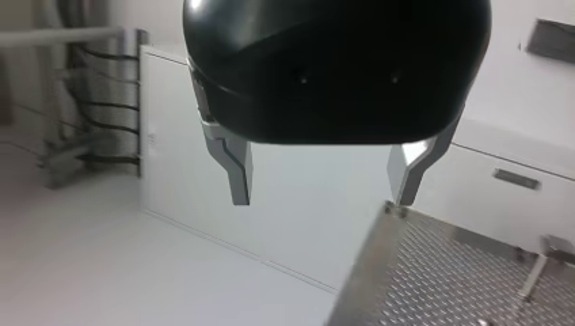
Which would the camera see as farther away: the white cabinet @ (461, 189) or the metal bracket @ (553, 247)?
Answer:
the white cabinet
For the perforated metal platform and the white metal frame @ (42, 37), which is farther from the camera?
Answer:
the white metal frame
